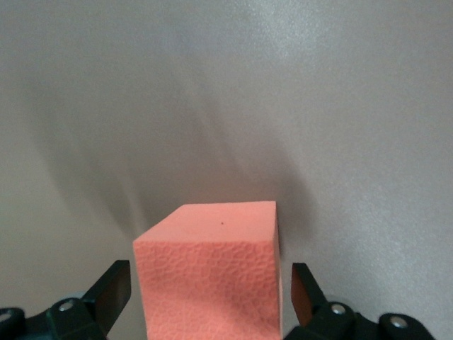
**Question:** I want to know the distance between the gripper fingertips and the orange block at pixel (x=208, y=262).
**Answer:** 6.1 centimeters

